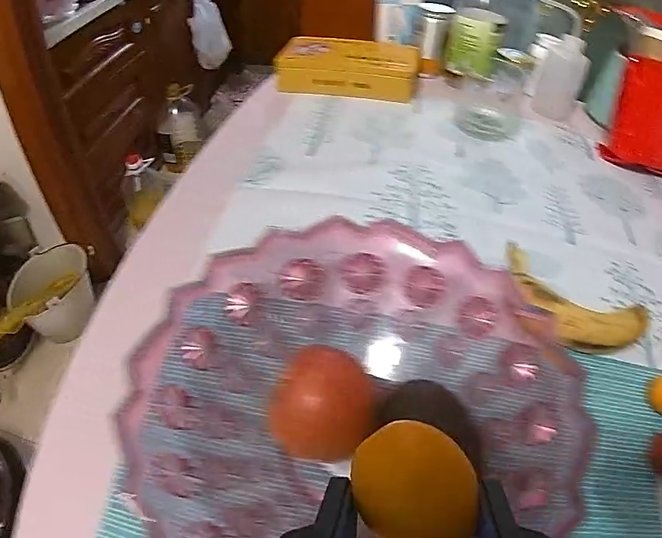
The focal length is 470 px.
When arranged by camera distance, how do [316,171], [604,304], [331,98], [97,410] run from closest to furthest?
1. [97,410]
2. [604,304]
3. [316,171]
4. [331,98]

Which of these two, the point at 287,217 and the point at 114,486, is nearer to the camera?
the point at 114,486

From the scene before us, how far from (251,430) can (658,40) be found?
0.635 metres

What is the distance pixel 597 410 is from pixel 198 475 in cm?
29.2

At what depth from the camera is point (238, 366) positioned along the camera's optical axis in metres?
0.306

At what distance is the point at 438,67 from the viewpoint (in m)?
0.647

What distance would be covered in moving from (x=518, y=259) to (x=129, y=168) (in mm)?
1311

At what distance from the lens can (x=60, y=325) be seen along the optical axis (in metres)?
1.180

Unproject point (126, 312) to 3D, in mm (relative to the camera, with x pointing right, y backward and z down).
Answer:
(-174, -372, 29)

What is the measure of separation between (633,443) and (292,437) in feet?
0.850

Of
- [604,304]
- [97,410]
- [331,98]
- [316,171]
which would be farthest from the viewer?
[331,98]

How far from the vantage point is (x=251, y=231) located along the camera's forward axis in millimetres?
429

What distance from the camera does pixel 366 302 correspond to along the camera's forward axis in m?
0.336

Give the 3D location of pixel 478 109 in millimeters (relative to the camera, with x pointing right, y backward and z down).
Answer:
(168, -528, -200)

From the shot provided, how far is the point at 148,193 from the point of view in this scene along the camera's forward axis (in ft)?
4.722

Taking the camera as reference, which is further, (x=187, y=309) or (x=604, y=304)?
(x=604, y=304)

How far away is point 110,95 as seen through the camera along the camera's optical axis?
1290 mm

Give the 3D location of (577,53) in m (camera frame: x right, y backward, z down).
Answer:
(0.315, -0.537, -0.318)

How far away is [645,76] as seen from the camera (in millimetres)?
462

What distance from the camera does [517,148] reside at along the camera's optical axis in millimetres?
540

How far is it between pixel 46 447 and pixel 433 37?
26.25 inches

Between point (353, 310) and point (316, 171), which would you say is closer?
point (353, 310)

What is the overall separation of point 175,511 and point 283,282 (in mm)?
169
